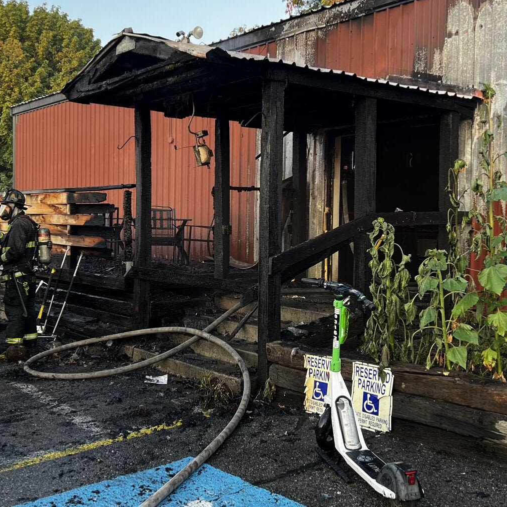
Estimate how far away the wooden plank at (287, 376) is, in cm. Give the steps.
Edges: (268, 374), (304, 381)
True size ≈ 32.6 cm
Size in pixels = √((304 - 268)² + (381 - 374)²) = 37 px
Focal length ≈ 580 px
Depth = focal length × true size / size in pixels = 580 × 32.6 / 37 = 511.0 cm
